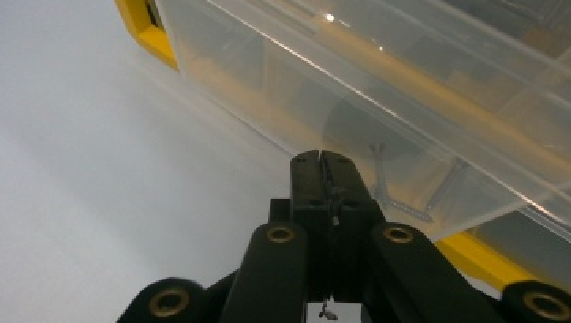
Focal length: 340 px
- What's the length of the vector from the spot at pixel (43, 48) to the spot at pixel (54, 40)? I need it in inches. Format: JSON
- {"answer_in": 0.5}
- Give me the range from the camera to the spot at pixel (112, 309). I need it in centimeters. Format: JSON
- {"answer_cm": 20.9}
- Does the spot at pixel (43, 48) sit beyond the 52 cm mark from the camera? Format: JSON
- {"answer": false}
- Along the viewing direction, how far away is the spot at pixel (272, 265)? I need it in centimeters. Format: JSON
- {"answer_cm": 6.4}
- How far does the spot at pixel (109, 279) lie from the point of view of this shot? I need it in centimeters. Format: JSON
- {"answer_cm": 21.7}
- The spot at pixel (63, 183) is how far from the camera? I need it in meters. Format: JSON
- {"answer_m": 0.241}
